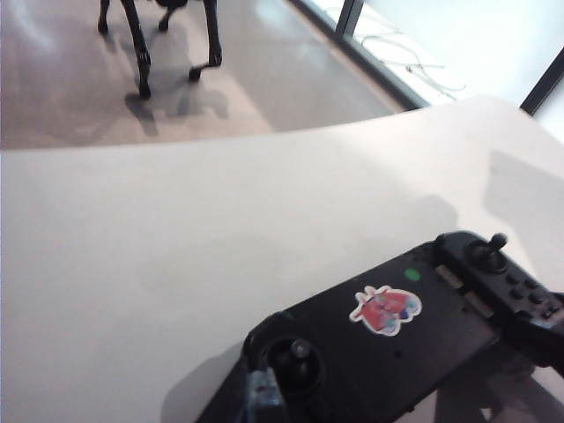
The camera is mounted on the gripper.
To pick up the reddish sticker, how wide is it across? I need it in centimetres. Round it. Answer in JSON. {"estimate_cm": 4}
